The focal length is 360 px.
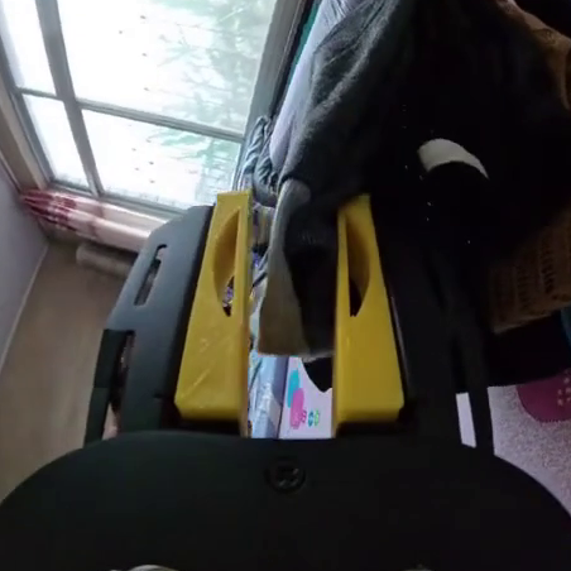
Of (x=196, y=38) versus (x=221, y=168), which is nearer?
(x=196, y=38)

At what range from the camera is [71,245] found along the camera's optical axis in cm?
311.6

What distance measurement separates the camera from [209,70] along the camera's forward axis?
61.56 inches

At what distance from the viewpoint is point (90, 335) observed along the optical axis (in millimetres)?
2965

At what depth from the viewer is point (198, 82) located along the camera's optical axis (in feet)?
5.38

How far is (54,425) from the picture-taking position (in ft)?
8.71

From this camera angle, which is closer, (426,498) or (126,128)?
(426,498)

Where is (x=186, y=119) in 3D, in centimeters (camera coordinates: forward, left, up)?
(188.5, 59.1, 94.6)

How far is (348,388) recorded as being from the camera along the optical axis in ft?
0.23

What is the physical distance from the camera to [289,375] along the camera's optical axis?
125.8cm

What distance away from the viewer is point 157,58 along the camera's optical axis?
1.51 m

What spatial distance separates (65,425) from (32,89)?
2.62 m

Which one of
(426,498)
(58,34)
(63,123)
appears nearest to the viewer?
(426,498)

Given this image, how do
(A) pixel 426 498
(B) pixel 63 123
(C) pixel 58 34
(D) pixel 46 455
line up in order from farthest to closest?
(D) pixel 46 455 → (B) pixel 63 123 → (C) pixel 58 34 → (A) pixel 426 498

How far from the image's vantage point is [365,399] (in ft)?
0.22

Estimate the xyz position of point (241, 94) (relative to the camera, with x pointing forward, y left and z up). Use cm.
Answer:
(168.6, 23.5, 99.1)

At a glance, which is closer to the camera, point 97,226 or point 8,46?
point 8,46

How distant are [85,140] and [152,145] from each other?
0.49m

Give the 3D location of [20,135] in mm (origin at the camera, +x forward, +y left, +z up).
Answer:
(1916, 1845, 920)

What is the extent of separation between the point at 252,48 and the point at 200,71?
0.32 meters

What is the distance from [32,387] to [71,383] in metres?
0.38

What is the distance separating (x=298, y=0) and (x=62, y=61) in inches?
52.43

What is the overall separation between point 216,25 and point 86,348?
2778 mm
